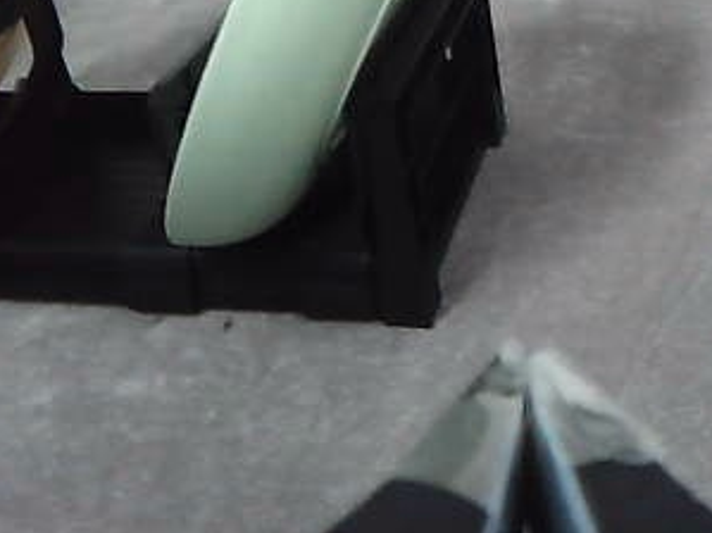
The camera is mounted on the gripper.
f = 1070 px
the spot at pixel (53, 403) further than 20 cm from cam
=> yes
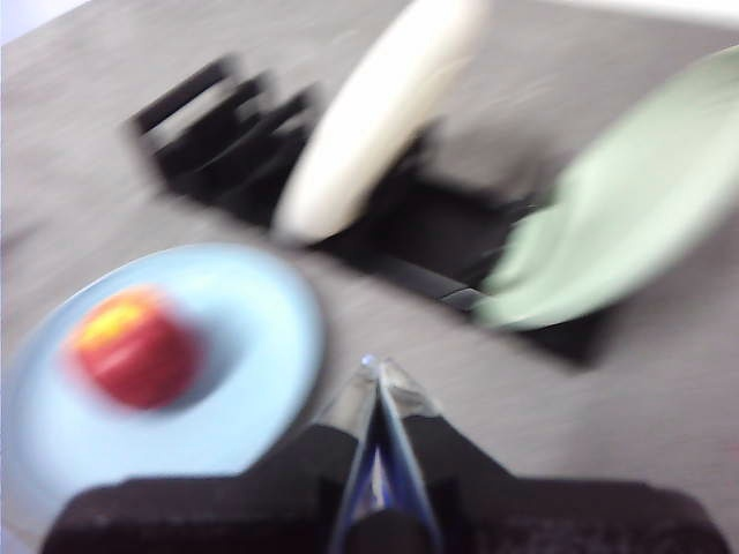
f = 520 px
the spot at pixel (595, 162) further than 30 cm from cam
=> yes
